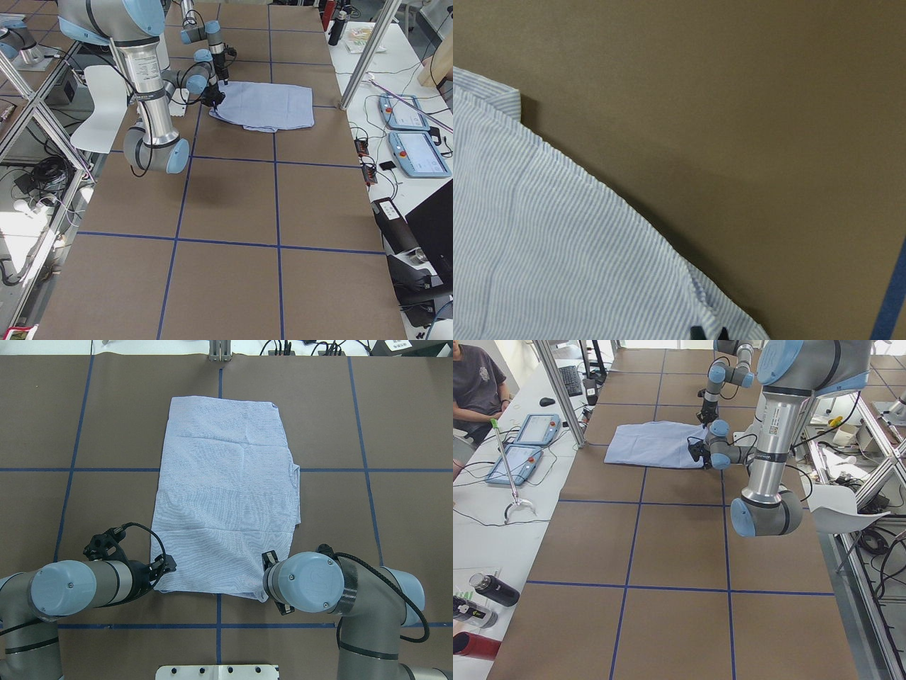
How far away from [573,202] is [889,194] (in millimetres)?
176

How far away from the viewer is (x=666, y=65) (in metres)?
0.20

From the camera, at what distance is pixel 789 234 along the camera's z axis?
18.6 centimetres

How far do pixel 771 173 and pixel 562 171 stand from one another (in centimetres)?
12.1

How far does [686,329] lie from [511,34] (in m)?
0.21

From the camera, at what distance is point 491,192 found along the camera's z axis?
19.9 cm

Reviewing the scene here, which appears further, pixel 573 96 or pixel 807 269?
pixel 573 96

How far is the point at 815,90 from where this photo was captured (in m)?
0.18

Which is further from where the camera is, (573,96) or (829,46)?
(573,96)

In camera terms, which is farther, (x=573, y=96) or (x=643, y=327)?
(x=573, y=96)

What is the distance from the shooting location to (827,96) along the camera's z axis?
0.18m

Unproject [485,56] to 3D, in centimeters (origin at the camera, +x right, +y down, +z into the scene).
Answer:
(-12.9, -7.4, 21.5)

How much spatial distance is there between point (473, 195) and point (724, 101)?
165 millimetres

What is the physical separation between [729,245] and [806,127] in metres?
0.08

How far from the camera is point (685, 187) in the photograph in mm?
195

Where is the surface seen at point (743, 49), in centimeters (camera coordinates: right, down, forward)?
(3.7, -6.9, 19.0)

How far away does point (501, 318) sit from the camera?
202 mm

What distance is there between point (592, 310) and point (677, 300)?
5.1cm

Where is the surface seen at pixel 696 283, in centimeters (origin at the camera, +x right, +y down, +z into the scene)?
(0.8, 5.9, 16.9)

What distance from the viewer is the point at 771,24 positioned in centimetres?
18.7

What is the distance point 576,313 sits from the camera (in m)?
0.19
